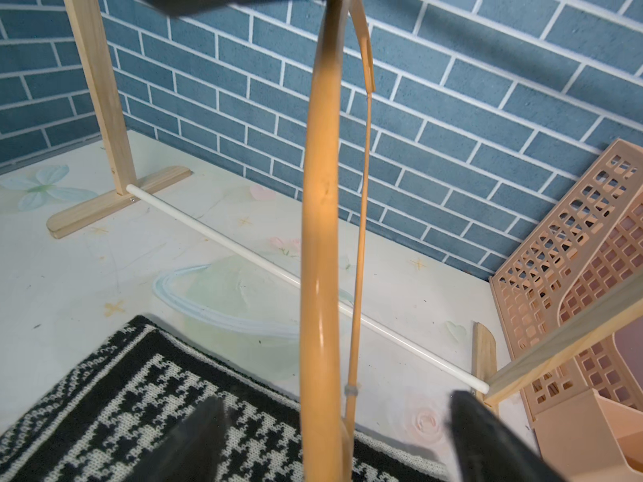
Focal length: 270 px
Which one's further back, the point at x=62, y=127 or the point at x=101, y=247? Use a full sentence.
Checking the point at x=62, y=127 against the point at x=101, y=247, the farther from the camera turns out to be the point at x=62, y=127.
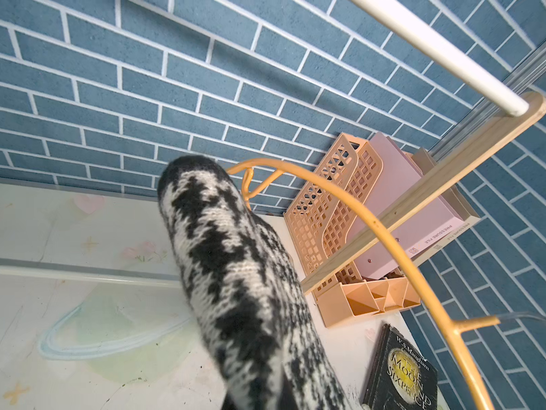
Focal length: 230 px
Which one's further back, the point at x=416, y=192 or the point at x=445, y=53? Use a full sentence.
Checking the point at x=416, y=192 against the point at x=445, y=53, the farther from the camera turns out to be the point at x=416, y=192.
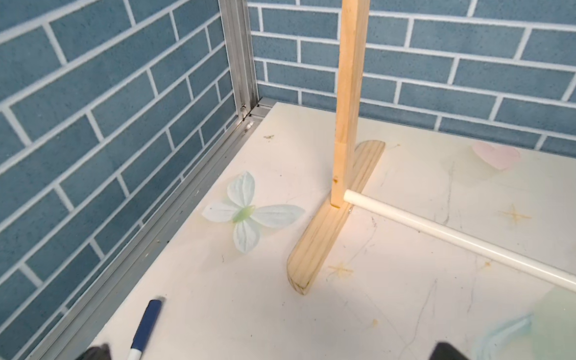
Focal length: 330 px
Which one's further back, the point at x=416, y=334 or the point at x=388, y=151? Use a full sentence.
Checking the point at x=416, y=334 against the point at x=388, y=151, the farther from the camera turns out to be the point at x=388, y=151.
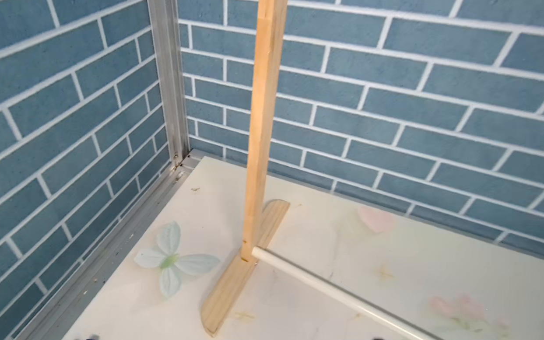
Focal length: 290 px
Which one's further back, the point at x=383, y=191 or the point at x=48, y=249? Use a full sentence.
Checking the point at x=383, y=191 against the point at x=48, y=249, the farther from the camera turns out to be the point at x=383, y=191.
